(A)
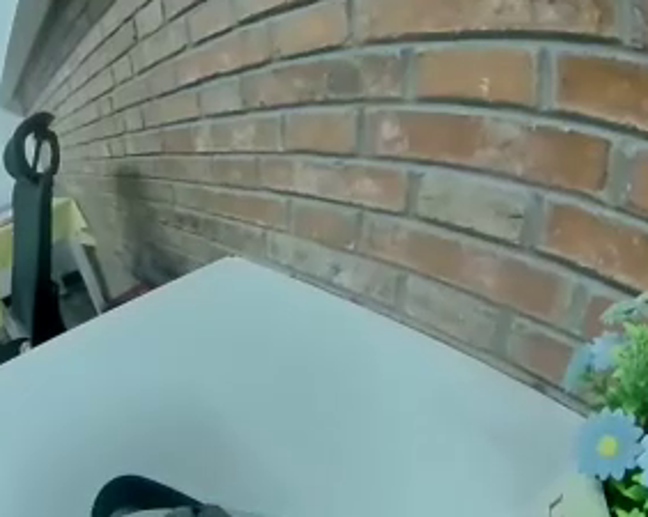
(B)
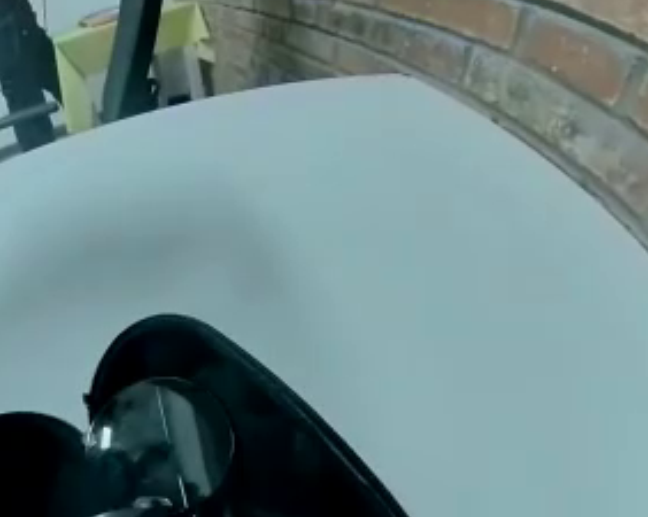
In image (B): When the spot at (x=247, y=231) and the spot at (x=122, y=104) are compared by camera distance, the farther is the spot at (x=122, y=104).
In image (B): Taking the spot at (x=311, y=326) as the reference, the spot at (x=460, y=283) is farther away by 0.037 meters.
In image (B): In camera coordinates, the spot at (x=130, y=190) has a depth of 0.248 meters.
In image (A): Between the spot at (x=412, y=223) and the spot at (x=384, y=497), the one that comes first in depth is the spot at (x=384, y=497).
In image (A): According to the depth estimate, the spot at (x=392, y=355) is 0.402 meters from the camera.
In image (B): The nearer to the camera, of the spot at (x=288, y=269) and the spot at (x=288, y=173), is the spot at (x=288, y=269).
